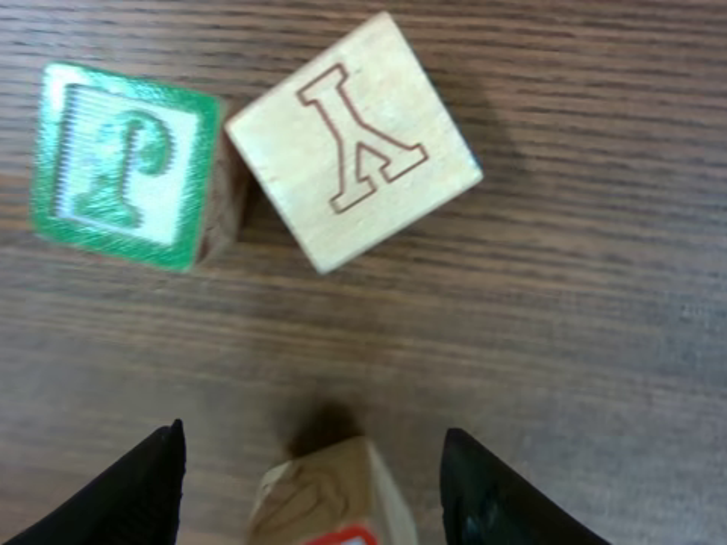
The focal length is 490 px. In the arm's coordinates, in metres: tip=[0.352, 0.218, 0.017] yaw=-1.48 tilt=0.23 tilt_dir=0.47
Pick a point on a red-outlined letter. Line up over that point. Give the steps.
Red-outlined letter: at (362, 141)
Where the gripper would land: (320, 393)
Offset right in the image ≈ 0.008 m
Offset up in the image ≈ 0.057 m
Image right, in the arm's axes = (cos(yaw), sin(yaw)) = (cos(-1.48), sin(-1.48)) = (0.091, -0.996)
Image up, in the arm's axes = (-sin(yaw), cos(yaw)) = (0.996, 0.091)
Move = offset right × image right + offset up × image up = 0.008 × (0.091, -0.996) + 0.057 × (0.996, 0.091) = (0.058, -0.003) m
New position = tip + move = (0.352, 0.218) + (0.058, -0.003) = (0.410, 0.215) m
Length of the move = √(0.058² + (-0.003)²) = 0.058 m
Already lined up (within 0.02 m)? 0.058 ≥ 0.02, so no
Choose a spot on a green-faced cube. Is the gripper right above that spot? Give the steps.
Green-faced cube: at (140, 180)
Where the gripper would land: (320, 393)
Offset right in the image ≈ -0.028 m
Offset up in the image ≈ 0.052 m
Image right, in the arm's axes = (cos(yaw), sin(yaw)) = (cos(-1.48), sin(-1.48)) = (0.091, -0.996)
Image up, in the arm's axes = (-sin(yaw), cos(yaw)) = (0.996, 0.091)
Move = offset right × image right + offset up × image up = -0.028 × (0.091, -0.996) + 0.052 × (0.996, 0.091) = (0.049, 0.033) m
New position = tip + move = (0.352, 0.218) + (0.049, 0.033) = (0.401, 0.251) m
Length of the move = √(0.049² + 0.033²) = 0.059 m
Lined up (within 0.02 m)? 0.059 ≥ 0.02, so no
